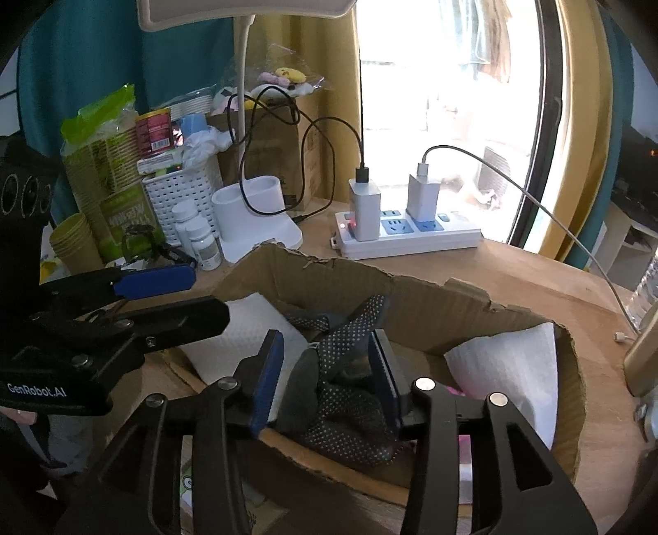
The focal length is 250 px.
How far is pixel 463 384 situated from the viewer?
0.14 metres

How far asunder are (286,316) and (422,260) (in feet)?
0.57

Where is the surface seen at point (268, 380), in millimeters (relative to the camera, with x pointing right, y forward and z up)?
(-21, 87, -41)

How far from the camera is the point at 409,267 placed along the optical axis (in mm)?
279

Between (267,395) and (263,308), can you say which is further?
(263,308)

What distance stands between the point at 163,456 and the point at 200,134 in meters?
0.34

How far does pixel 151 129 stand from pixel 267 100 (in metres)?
0.17

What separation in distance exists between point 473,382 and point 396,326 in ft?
0.25

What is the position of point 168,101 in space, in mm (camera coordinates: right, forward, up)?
(-333, 376, 357)

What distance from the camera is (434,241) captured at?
284 mm

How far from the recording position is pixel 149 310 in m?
0.09

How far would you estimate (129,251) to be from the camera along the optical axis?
29.6cm

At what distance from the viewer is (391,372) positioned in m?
0.09

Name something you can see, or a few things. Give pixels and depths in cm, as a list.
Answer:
- white towel (242,333): 17.5 cm
- torn cardboard box (431,304): 16.3 cm

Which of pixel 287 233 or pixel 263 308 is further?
pixel 287 233

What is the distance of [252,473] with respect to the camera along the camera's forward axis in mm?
129

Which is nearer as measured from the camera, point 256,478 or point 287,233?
point 256,478

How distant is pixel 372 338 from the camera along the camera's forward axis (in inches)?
4.38
